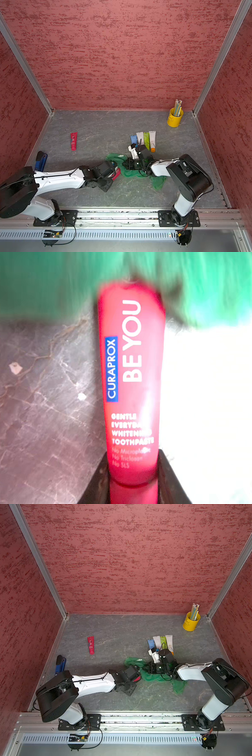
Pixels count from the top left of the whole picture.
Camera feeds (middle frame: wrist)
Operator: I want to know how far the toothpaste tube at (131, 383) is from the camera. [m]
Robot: 0.072
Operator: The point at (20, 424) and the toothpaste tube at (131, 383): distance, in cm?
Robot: 8.0
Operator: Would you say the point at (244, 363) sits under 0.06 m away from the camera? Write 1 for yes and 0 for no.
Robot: 0
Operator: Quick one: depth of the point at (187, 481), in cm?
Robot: 10.2
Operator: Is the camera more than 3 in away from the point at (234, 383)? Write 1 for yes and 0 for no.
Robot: 1
